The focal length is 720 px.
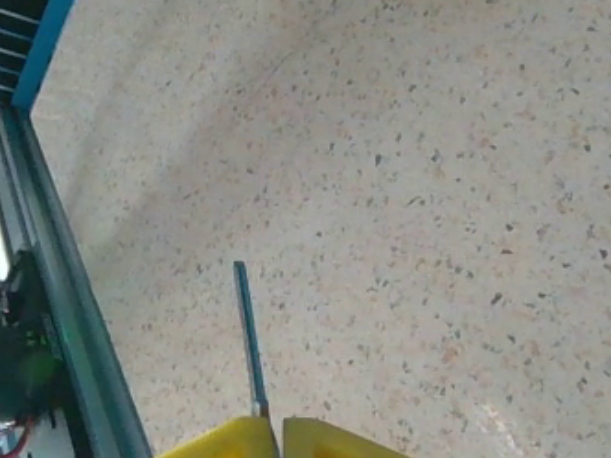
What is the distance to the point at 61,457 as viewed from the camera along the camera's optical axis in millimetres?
418

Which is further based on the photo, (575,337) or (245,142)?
(245,142)

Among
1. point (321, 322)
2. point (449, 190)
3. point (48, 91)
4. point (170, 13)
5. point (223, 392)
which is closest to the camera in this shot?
point (449, 190)

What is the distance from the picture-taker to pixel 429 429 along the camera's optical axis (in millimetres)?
233

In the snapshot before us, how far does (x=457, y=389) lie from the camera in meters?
0.227

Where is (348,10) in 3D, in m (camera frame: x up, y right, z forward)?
(0.090, 0.018, 0.294)

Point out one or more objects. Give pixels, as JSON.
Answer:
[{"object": "key", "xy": [251, 339]}]

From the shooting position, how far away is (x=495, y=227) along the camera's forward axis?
225 mm

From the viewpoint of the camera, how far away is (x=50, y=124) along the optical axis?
555 mm

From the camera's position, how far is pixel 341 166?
0.931 ft

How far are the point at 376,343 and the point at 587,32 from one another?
0.399 ft

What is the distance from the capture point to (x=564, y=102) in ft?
0.697

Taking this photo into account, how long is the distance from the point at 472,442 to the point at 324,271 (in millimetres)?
89

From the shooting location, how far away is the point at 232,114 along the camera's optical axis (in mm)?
351

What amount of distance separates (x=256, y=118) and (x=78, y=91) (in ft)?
0.794

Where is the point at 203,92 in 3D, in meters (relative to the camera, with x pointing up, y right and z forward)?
(0.072, -0.054, 0.376)

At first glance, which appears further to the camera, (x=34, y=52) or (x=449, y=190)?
(x=34, y=52)

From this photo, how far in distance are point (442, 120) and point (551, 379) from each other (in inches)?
3.62
